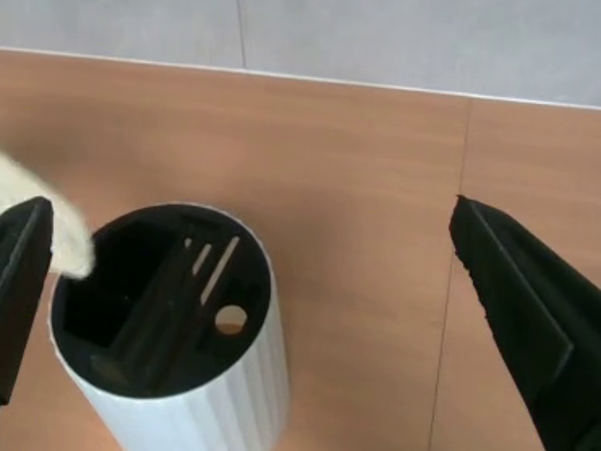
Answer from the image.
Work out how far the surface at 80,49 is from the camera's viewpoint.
74.2 centimetres, roughly.
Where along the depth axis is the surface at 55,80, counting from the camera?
77.2 centimetres or so.
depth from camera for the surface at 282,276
52.5 centimetres.
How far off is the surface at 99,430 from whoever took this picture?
43.2 centimetres.
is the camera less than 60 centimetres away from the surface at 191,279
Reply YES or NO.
YES
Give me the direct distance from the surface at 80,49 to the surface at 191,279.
Roughly 55.8 centimetres.
